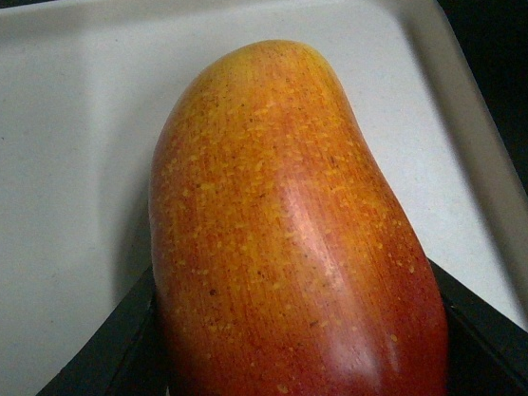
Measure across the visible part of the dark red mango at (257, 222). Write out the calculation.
Real span ~ 5.1 cm
Edge pixels: (151, 222), (408, 222)
Span in pixels = 408 - 151 = 257 px
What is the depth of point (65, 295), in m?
0.111
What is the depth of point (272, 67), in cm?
7.9
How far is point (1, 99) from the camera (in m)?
0.127
